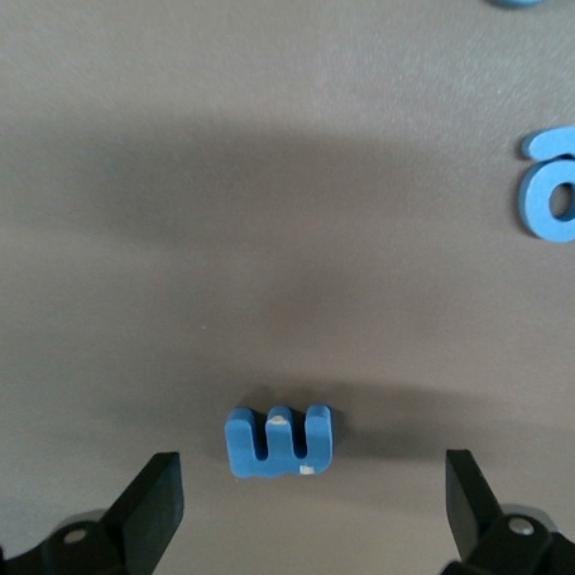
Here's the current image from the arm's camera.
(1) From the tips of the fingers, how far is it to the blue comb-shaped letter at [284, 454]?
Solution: 0.011 meters
